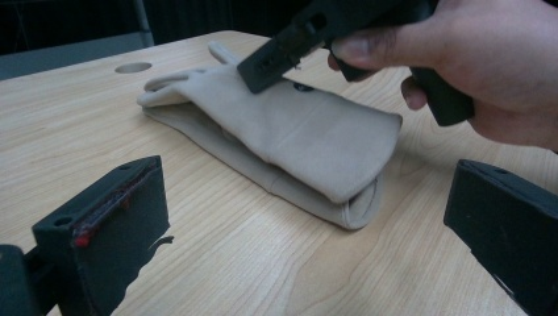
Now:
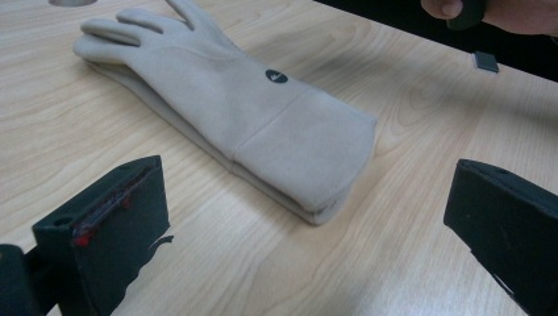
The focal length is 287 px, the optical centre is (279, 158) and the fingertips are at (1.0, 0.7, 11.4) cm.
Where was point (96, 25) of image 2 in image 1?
[154, 78]
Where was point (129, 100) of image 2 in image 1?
[180, 140]
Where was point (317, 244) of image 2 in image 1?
[351, 251]
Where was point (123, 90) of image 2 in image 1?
[175, 132]
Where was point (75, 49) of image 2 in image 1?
[138, 99]
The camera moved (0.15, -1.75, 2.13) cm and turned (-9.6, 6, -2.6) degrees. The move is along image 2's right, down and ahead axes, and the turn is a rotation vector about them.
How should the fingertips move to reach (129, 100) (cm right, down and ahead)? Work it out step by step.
Match in image 1: (180, 140)
Lens distortion: small
Corrected for the turn = (180, 140) rotated by (9.6, -6, 2.6) degrees = (144, 83)
Shift in y = 83 - 100 = -17 px
Pixels from centre = 83 - 158 = -75 px
Depth = (focal length * move down - pixels from centre * move ahead) / shift = (287 * (-1.75) - (-75) * 2.13) / (-17) = (-502.25 - (-159.75)) / (-17) = -342.5 / (-17) = 20.1 cm
Right of the camera = (x - centre x) * depth / focal length = (129 - 279) * 20.1 / 287 = -10.5 cm
Down from the camera = (y - centre y) * depth / focal length = (100 - 158) * 20.1 / 287 = -4.1 cm
From the fingertips = (right, down, depth) - fingertips = (-10.5, -4.1, 20.1) - (1.0, 0.7, 11.4) = (-11.5, -4.8, 8.7) cm
Between the fingers? no
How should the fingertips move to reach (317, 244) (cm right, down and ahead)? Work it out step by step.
Match in image 1: (351, 251)
Lens distortion: small
Corrected for the turn = (351, 251) rotated by (9.6, -6, 2.6) degrees = (315, 201)
Shift in y = 201 - 244 = -43 px
Pixels from centre = 201 - 158 = 43 px
Depth = (focal length * move down - pixels from centre * move ahead) / shift = (287 * (-1.75) - 43 * 2.13) / (-43) = (-502.25 - 91.59) / (-43) = -593.84 / (-43) = 13.8 cm
Right of the camera = (x - centre x) * depth / focal length = (317 - 279) * 13.8 / 287 = 1.8 cm
Down from the camera = (y - centre y) * depth / focal length = (244 - 158) * 13.8 / 287 = 4.1 cm
From the fingertips = (right, down, depth) - fingertips = (1.8, 4.1, 13.8) - (1.0, 0.7, 11.4) = (0.8, 3.4, 2.4) cm
Between the fingers? no
